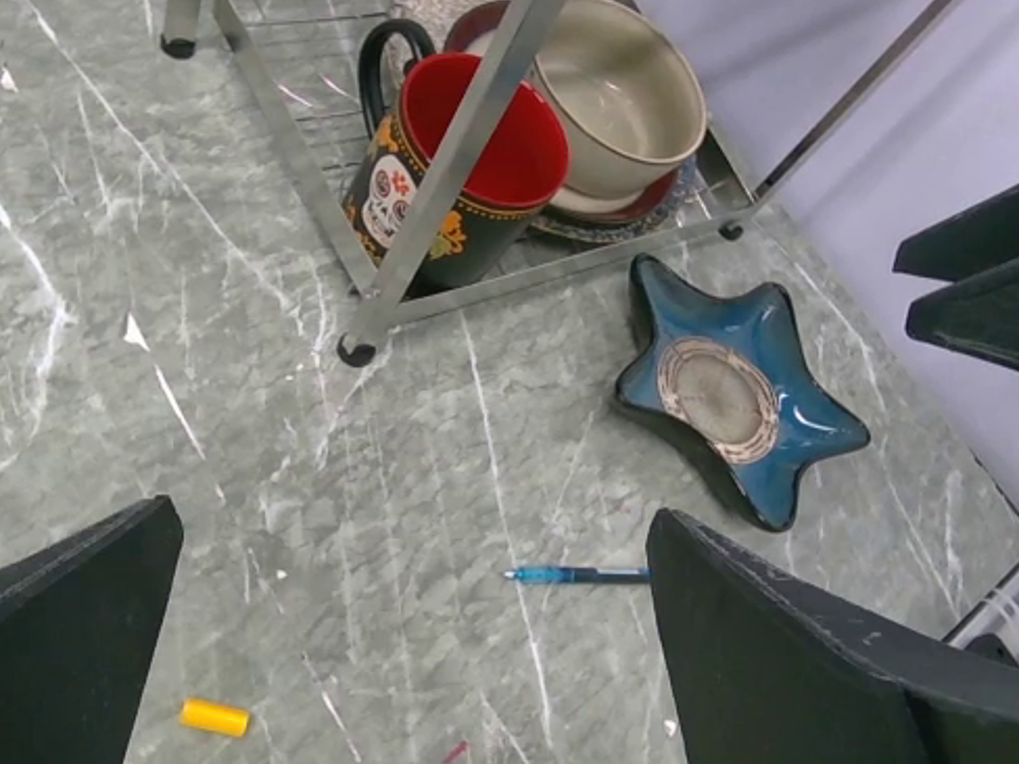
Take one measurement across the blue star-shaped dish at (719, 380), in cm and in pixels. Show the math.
Real size ~ 18.5 cm
Opposite edges: (631, 287), (824, 455)
Size in pixels = sqrt((824 - 631)**2 + (455 - 287)**2) = 256 px
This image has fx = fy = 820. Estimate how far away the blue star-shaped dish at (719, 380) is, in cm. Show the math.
Depth = focal length * real size / size in pixels = 820 * 18.5 / 256 = 59.3 cm
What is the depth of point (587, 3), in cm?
58.9
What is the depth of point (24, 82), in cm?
51.2
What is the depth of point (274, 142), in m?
0.567
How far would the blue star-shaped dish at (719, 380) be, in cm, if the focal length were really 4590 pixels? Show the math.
Depth = focal length * real size / size in pixels = 4590 * 18.5 / 256 = 331.7 cm
